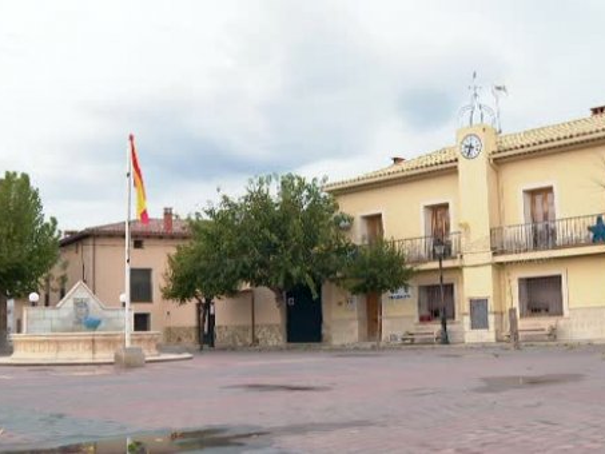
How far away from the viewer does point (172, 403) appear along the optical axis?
11.1 m

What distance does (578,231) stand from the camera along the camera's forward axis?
2759 cm

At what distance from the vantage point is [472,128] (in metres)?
29.9

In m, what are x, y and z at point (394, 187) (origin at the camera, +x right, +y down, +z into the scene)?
(3.54, -1.51, 33.05)

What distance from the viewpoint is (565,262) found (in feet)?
91.5

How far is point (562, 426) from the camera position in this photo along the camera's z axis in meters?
7.67

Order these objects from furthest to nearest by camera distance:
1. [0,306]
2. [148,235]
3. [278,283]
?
1. [148,235]
2. [0,306]
3. [278,283]

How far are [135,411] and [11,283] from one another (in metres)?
26.1

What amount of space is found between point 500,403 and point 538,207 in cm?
2058

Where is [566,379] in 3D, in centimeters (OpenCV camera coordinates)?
(389, 225, 1253)

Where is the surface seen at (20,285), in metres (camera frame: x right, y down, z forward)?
(-11.13, 2.30, 34.84)

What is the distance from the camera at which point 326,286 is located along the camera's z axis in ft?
115

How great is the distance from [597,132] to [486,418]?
20395 mm

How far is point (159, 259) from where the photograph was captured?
47149 mm

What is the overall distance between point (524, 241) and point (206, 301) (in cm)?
1381

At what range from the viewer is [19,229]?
3465cm

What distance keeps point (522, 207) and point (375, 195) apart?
21.3 ft

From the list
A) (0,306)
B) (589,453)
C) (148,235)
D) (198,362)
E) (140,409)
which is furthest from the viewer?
(148,235)

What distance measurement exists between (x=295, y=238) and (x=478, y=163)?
22.9ft

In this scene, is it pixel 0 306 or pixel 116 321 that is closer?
pixel 116 321

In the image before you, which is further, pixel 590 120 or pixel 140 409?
pixel 590 120

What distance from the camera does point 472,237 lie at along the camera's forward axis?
98.0 feet

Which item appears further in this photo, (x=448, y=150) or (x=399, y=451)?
(x=448, y=150)
